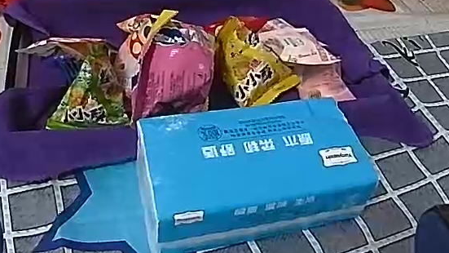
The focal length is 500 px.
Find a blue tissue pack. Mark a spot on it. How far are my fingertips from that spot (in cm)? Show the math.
Where the fingertips would meet: at (207, 195), depth ≈ 13.1 cm
Blue tissue pack: at (224, 177), depth ≈ 31.6 cm
Forward = object depth − fingertip depth = 31.6 − 13.1 = 18.5 cm
Right of the fingertips ≈ 1.0 cm
Down from the fingertips ≈ 3.7 cm
Straight-line distance = √(forward² + right² + down²) = √(18.5² + 1.0² + 3.7²) = 18.9 cm
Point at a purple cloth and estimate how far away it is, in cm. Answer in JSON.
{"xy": [20, 152], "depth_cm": 35.2}
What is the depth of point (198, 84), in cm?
38.3
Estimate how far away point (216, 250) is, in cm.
33.6
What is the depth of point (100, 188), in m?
0.369
